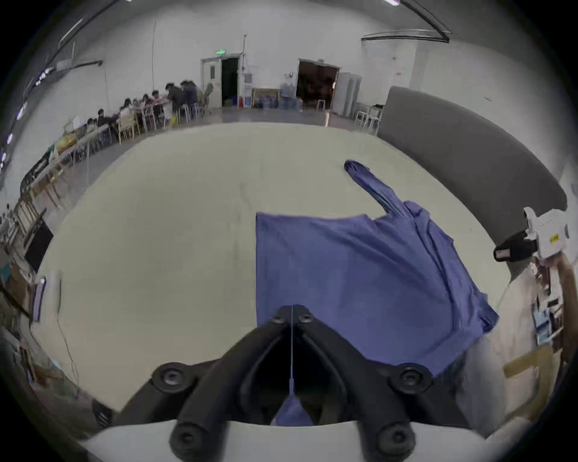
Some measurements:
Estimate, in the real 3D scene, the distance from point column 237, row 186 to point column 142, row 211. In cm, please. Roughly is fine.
approximately 29 cm
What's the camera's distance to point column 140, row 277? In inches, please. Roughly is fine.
approximately 10 in
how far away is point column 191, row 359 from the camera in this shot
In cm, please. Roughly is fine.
approximately 18 cm
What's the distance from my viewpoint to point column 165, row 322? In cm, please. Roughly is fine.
approximately 20 cm
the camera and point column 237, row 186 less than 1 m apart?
yes
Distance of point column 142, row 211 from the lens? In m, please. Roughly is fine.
approximately 0.36 m
